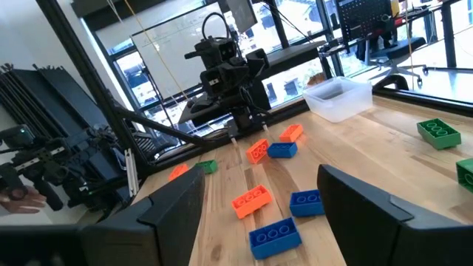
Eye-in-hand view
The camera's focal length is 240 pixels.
**The blue block at pixel [275, 239] doesn't move. Which way, right or left, does the green block at pixel [437, 133] need to travel in the image to reach it?**
left

**with the blue block at pixel [275, 239] as reference, is the green block at pixel [437, 133] up or down in the image**
up

**In this gripper camera view, is the blue block at pixel [275, 239] narrow enough to fit between fingers that open to 5 centimeters?**
yep

